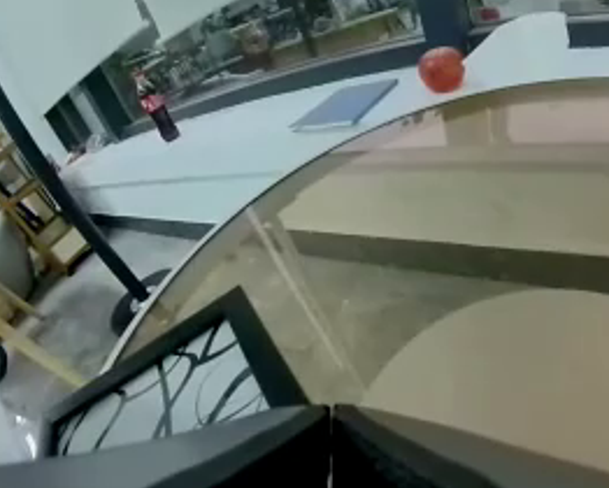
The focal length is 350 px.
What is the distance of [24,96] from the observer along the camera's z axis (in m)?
1.92

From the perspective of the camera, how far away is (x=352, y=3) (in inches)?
32.14

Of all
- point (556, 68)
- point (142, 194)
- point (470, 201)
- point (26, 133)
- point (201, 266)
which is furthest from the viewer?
point (142, 194)

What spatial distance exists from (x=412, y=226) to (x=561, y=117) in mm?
197

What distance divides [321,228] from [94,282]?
1456mm

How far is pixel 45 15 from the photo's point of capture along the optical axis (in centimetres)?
120.4

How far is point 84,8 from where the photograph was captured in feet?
3.44

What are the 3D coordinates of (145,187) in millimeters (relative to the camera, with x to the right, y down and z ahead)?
(-595, -210, 1265)

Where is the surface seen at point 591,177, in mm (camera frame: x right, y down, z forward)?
(288, -67, 287)

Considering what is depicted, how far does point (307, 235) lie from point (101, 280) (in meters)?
1.41

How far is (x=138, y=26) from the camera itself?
0.98 meters

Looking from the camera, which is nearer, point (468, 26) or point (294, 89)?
point (468, 26)

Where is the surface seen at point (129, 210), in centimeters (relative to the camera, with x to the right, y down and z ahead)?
(-79.9, -15.1, 153.5)

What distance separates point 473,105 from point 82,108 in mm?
2527

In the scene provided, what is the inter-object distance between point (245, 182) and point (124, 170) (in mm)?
679

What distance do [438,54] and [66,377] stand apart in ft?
3.56

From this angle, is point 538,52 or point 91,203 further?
point 91,203

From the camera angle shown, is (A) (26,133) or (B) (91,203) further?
(B) (91,203)

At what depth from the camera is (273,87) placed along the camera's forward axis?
998 millimetres

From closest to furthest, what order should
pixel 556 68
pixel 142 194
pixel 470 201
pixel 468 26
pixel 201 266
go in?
1. pixel 201 266
2. pixel 470 201
3. pixel 556 68
4. pixel 468 26
5. pixel 142 194

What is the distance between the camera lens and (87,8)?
104.2cm

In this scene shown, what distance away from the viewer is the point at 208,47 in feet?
3.78

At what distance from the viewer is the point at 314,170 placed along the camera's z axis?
1.155 ft
